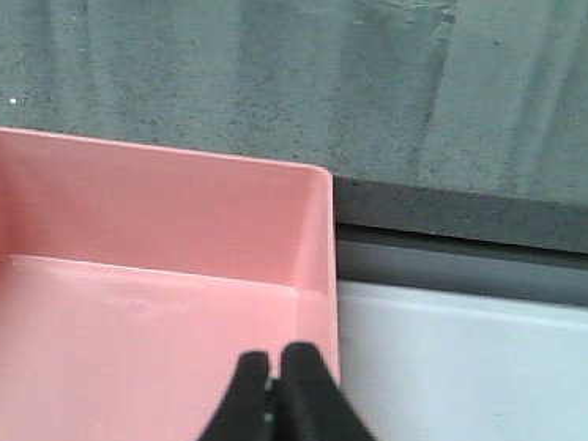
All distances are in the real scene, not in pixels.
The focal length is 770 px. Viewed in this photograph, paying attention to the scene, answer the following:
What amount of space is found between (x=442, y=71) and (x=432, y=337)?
1.025ft

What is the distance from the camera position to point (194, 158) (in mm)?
524

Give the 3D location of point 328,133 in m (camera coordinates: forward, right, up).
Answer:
(0.613, 0.027, 0.069)

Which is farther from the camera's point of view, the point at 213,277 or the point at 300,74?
the point at 300,74

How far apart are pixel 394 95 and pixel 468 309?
211 mm

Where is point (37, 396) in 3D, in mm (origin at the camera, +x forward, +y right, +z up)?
(459, -151, -103)

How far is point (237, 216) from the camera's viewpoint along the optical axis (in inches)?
21.65

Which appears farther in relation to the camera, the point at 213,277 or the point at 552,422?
the point at 213,277

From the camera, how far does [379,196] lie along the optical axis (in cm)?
56.1

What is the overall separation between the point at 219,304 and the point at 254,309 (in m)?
0.03

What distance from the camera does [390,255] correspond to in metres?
0.60

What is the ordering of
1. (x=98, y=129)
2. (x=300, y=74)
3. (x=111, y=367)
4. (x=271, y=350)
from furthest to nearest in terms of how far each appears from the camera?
(x=300, y=74) > (x=98, y=129) > (x=271, y=350) > (x=111, y=367)

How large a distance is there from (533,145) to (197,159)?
288mm

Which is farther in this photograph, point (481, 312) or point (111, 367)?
point (481, 312)

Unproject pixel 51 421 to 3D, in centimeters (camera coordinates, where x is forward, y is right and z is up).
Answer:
(44.5, -13.8, -11.4)

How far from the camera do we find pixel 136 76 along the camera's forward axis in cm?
65.1

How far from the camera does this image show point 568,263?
1.995 ft

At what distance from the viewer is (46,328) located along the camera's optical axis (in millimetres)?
508

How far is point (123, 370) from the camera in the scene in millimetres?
487

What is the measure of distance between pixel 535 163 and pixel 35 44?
435 millimetres

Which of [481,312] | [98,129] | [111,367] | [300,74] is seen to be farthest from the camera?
[300,74]

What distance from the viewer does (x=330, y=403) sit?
9.5 centimetres

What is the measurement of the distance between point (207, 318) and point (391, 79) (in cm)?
31.7
